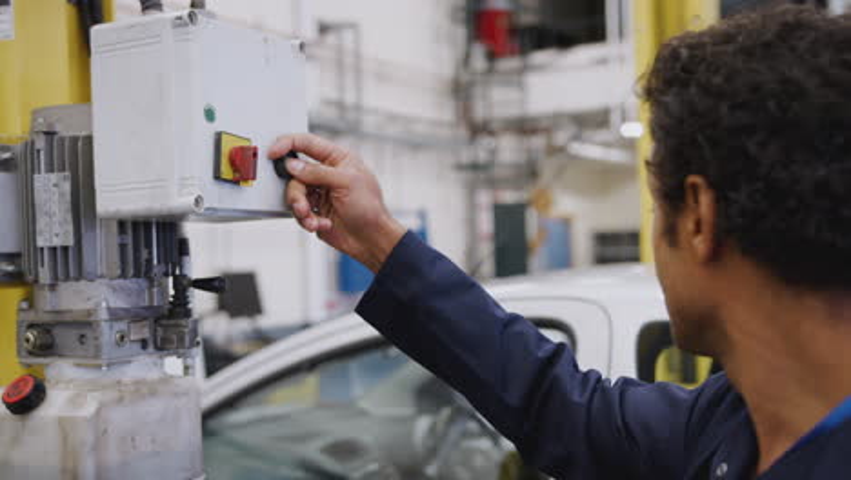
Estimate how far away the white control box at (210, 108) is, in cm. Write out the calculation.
Endpoints: (92, 115), (308, 115)
True size ≈ 25.5 cm
Size in pixels = 308 − 92 = 216 px
Focal length ≈ 850 px
Depth = focal length × true size / size in pixels = 850 × 25.5 / 216 = 100.3 cm
